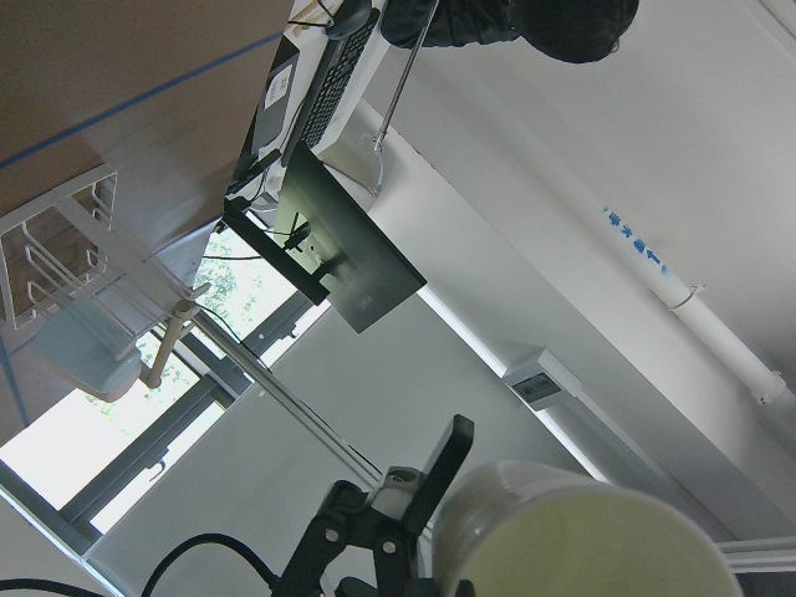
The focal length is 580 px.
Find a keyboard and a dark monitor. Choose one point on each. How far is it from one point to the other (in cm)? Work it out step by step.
Keyboard: pixel (341, 55), depth: about 116.3 cm
Dark monitor: pixel (336, 241), depth: about 108.3 cm
Offset in the image plane: about 38.3 cm
Depth offset = 116.3 - 108.3 = 8.0 cm
Straight-line distance = sqrt(offset in the image plane^2 + depth offset^2) = sqrt(38.3^2 + 8.0^2) = 39.1 cm
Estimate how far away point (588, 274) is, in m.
2.432
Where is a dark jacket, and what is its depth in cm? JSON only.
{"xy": [463, 21], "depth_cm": 125.2}
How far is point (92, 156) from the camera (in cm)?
56.8
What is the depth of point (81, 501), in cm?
224.5
